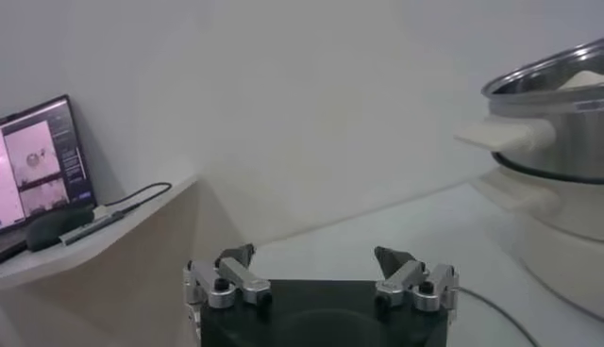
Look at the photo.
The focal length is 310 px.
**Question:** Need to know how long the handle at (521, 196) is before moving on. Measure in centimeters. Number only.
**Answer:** 8.1

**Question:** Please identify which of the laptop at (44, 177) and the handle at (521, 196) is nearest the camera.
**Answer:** handle

